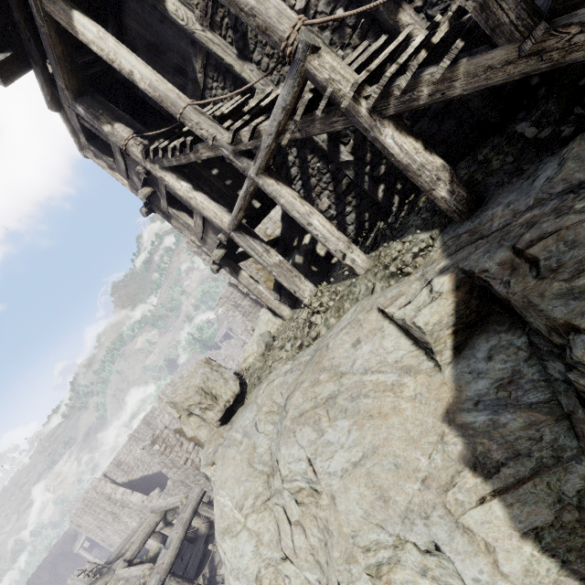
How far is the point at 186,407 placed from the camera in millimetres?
8117

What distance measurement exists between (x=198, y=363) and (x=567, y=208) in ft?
31.4

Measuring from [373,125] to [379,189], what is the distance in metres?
3.24

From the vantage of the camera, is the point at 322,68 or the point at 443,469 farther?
the point at 322,68

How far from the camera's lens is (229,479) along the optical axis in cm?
664

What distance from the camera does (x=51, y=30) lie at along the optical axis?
5.72 m

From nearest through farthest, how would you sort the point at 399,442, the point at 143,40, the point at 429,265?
the point at 399,442 < the point at 429,265 < the point at 143,40

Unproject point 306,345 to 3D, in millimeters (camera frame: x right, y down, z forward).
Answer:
(328, 1239, 6777)

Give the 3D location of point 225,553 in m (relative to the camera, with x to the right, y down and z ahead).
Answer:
(-1.41, 5.47, 6.13)

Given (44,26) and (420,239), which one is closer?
(420,239)

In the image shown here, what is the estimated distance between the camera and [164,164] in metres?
7.23

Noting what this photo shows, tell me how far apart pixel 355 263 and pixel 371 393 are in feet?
9.14

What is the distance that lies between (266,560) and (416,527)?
13.1 ft

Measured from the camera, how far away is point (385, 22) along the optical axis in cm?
472

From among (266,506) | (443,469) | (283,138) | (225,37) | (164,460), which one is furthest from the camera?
(164,460)

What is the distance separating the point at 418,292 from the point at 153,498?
28.4 m

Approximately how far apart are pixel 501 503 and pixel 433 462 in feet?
2.18

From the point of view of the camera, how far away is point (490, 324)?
344 cm

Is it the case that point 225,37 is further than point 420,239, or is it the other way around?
point 225,37

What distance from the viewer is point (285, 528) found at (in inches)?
201

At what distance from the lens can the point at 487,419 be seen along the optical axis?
10.0 feet

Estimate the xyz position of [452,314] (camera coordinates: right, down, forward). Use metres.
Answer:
(1.92, 0.27, 3.51)

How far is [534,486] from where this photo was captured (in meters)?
2.61
